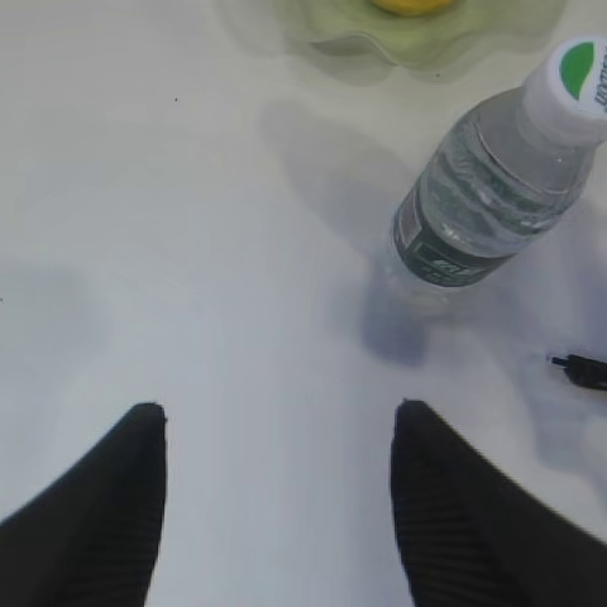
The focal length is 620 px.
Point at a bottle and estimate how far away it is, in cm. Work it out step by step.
Position in the image: (511, 167)
Edge pixels: (472, 108), (556, 221)
Size in the image = √((556 - 472)² + (221 - 108)²) = 141 px
Actual size ≈ 5.6 cm
Depth = focal length · actual size / size in the image = 620 · 5.6 / 141 = 24.6 cm
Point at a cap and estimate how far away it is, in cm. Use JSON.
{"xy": [584, 91], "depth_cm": 19.1}
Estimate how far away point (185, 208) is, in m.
0.36
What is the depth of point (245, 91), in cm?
38.2
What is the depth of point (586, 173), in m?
0.23
